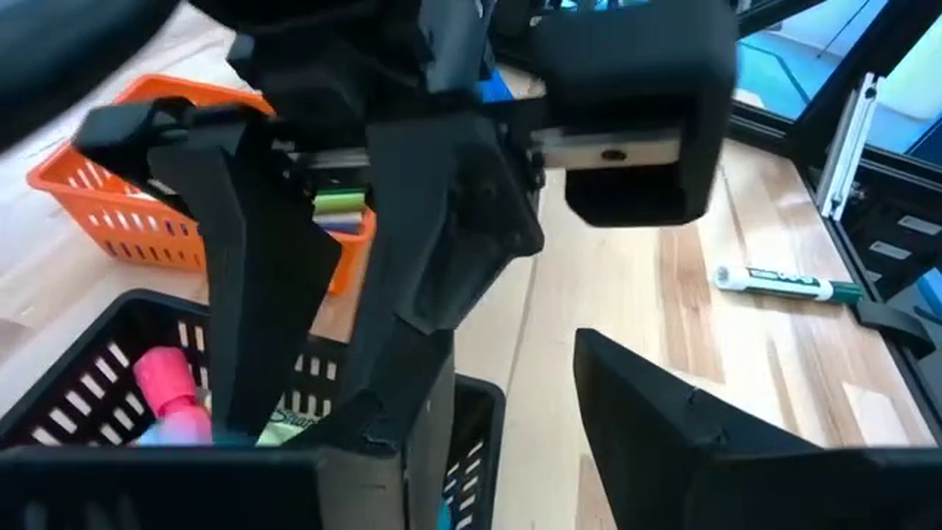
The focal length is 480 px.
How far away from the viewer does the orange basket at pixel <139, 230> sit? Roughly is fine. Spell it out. nine inches
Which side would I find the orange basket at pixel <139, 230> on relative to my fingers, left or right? left
